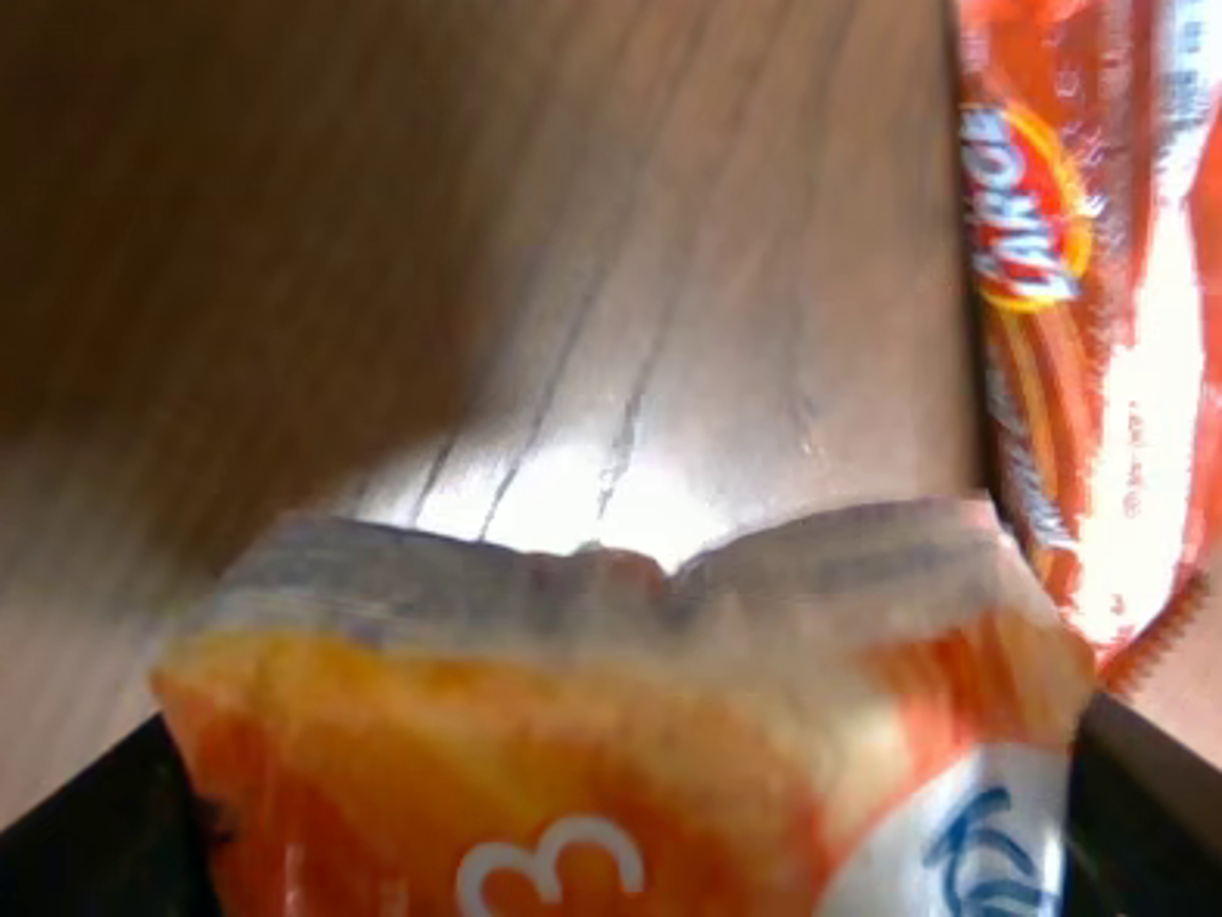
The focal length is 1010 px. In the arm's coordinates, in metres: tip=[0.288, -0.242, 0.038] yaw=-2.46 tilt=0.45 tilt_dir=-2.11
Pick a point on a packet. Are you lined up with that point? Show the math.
Packet: at (499, 732)
Where the gripper would land: (454, 518)
Error right in the picture ≈ -0.017 m, after correcting for the viewing angle (in raw pixels, the point is right of the landing spot)
Error up in the picture ≈ 0.019 m, after correcting for the viewing angle (in raw pixels, the point is below the landing spot)
Picture right, in the arm's axes = (cos(yaw), sin(yaw)) = (cos(-2.46), sin(-2.46)) = (-0.777, -0.630)
Picture up, in the arm's axes = (-sin(yaw), cos(yaw)) = (0.630, -0.777)
Move = error right × picture right + error up × picture up = -0.017 × (-0.777, -0.630) + 0.019 × (0.630, -0.777) = (0.025, -0.004) m
New position = tip + move = (0.288, -0.242) + (0.025, -0.004) = (0.313, -0.246) m
Distance to move = √(0.025² + (-0.004)²) = 0.025 m
Lined up (within 0.02 m)? 0.025 ≥ 0.02, so no
